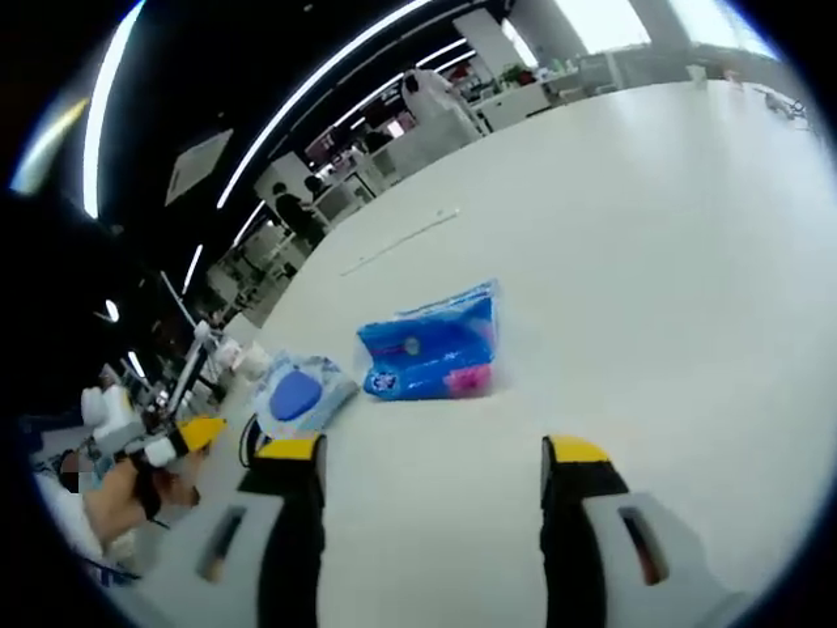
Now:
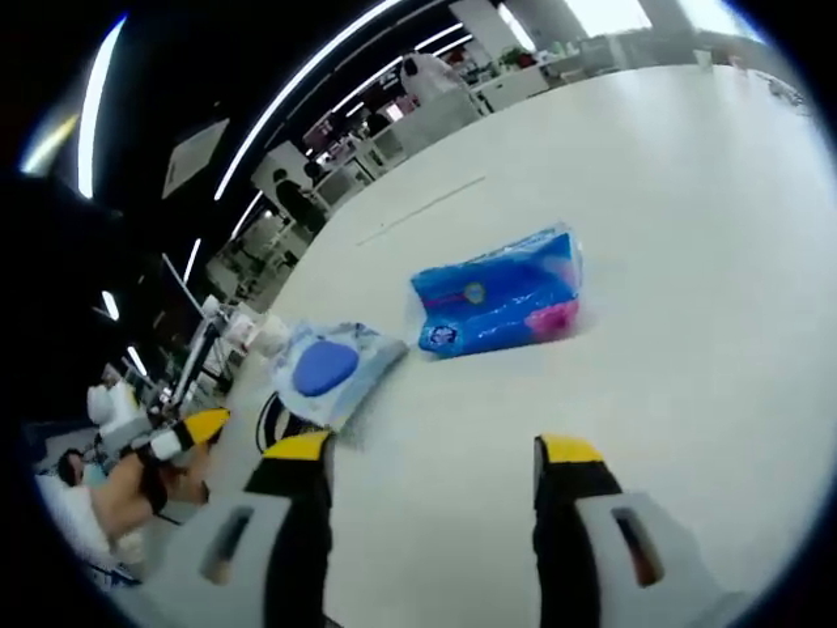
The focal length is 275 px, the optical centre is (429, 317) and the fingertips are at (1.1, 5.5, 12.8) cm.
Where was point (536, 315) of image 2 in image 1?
[455, 375]
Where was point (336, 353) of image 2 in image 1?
[305, 384]
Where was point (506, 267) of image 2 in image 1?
[438, 326]
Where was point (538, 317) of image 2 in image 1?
[456, 376]
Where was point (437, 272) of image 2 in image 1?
[380, 326]
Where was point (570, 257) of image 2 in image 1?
[491, 320]
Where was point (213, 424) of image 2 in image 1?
[208, 432]
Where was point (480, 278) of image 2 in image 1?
[417, 333]
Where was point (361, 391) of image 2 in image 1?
[319, 422]
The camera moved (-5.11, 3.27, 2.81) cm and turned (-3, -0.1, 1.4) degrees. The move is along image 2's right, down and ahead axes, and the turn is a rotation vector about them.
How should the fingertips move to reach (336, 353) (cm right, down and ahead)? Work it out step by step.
In image 1: (305, 384)
Lens distortion: too large to triangulate
Depth ≈ 29.8 cm
Right of the camera ≈ -10.6 cm
Down from the camera ≈ 4.1 cm
Offset = (right, down, depth) - fingertips = (-10.6, 4.1, 29.8) - (1.1, 5.5, 12.8) = (-11.7, -1.4, 17.0) cm
Is that point where the fingertips would close? no
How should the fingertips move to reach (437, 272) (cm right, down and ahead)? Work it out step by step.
In image 1: (380, 326)
Lens distortion: small
Corrected for the turn = (380, 326) rotated by (3, 0.1, -1.4) degrees = (381, 313)
Disparity in x = 381 - 437 = -56 px
Pixels from centre = 381 - 429 = -48 px
Depth = (focal length * move right - pixels from centre * move ahead) / disparity = (275 * (-5.11) - (-48) * 2.81) / (-56) = (-1405.25 - (-134.88)) / (-56) = -1270.37 / (-56) = 22.7 cm
Right of the camera = (x - centre x) * depth / focal length = (437 - 429) * 22.7 / 275 = 0.7 cm
Down from the camera = (y - centre y) * depth / focal length = (272 - 317) * 22.7 / 275 = -3.7 cm
Offset = (right, down, depth) - fingertips = (0.7, -3.7, 22.7) - (1.1, 5.5, 12.8) = (-0.4, -9.2, 9.9) cm
Is that point where the fingertips would close? no
